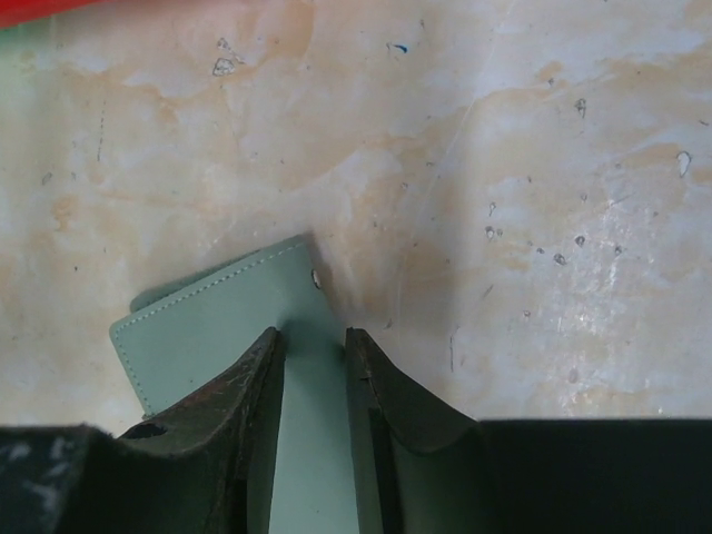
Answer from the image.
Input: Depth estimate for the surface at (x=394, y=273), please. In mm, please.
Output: Roughly 155 mm.
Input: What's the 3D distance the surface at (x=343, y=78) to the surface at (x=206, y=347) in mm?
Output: Roughly 99 mm.
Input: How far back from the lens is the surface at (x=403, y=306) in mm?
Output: Roughly 156 mm.
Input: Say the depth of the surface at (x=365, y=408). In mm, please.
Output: Roughly 95 mm.
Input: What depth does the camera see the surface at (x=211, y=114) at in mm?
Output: Roughly 162 mm.
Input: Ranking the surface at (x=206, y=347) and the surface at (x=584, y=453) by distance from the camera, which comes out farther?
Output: The surface at (x=206, y=347).
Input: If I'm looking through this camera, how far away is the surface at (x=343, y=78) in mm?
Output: Roughly 150 mm.
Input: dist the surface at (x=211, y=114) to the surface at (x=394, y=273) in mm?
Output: Roughly 82 mm.
